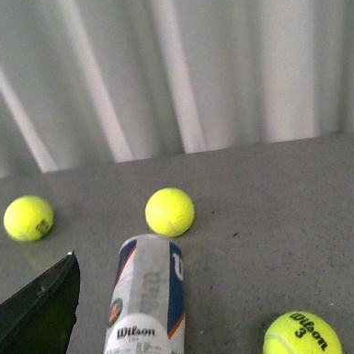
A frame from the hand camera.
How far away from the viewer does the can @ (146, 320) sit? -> Approximately 32.9 cm.
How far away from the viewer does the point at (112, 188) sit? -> Approximately 65.5 cm.
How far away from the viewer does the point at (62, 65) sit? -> Approximately 63.5 cm.
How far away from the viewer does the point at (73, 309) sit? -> Approximately 9.6 cm.
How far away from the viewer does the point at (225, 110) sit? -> Approximately 64.4 cm.
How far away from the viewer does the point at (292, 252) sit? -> Approximately 44.7 cm.
